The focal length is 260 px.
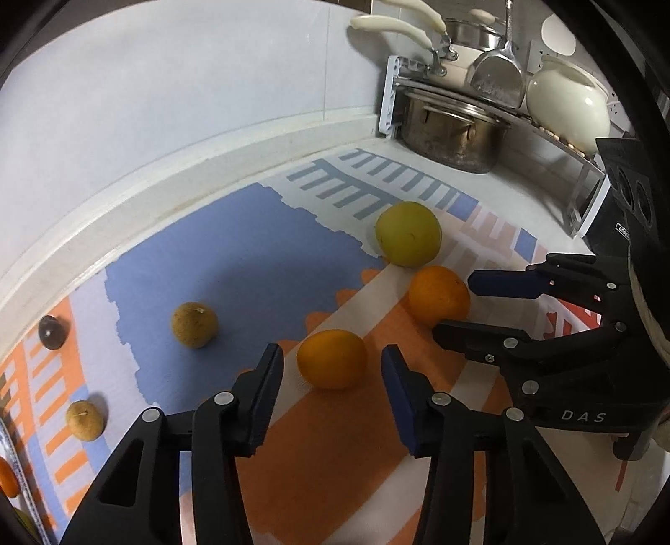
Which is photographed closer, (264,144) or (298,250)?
(298,250)

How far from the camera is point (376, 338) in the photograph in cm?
15.1

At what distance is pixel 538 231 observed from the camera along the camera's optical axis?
259mm

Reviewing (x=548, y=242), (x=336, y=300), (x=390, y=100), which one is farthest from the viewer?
(x=390, y=100)

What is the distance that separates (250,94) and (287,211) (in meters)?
0.16

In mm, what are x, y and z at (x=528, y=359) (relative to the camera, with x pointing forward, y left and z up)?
(80, -80, -30)

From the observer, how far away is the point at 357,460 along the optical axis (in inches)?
4.09

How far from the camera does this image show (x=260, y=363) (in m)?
0.10

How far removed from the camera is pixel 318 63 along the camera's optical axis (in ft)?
0.84

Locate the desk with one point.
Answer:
[481, 176]

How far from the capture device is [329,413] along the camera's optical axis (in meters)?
0.12

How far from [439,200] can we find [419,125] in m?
0.17

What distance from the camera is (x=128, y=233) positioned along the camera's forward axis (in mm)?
198

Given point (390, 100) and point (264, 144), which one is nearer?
point (264, 144)

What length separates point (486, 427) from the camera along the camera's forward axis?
61mm

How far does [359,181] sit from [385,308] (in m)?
0.18

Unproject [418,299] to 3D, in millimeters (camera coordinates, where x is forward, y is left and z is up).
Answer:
(145, -51, -9)

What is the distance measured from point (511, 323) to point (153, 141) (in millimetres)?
359
